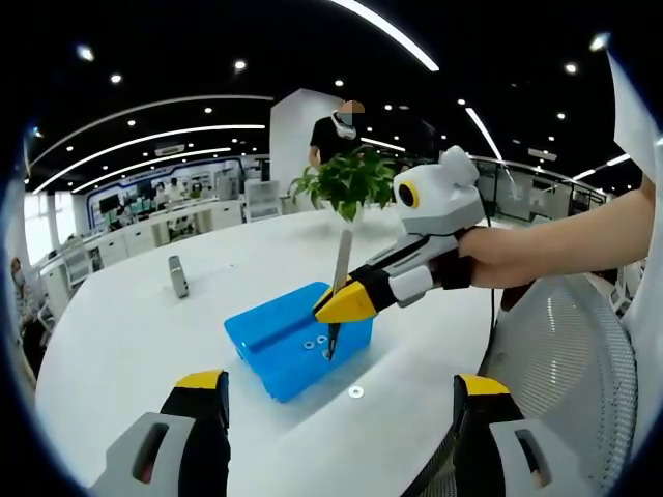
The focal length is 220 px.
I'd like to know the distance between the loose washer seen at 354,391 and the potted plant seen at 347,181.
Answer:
601 mm
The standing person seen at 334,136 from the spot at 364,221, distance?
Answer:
828 mm
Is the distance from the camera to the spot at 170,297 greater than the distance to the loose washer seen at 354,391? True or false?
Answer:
True
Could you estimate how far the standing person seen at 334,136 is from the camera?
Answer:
1380 mm
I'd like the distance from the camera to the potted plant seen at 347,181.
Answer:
651 mm
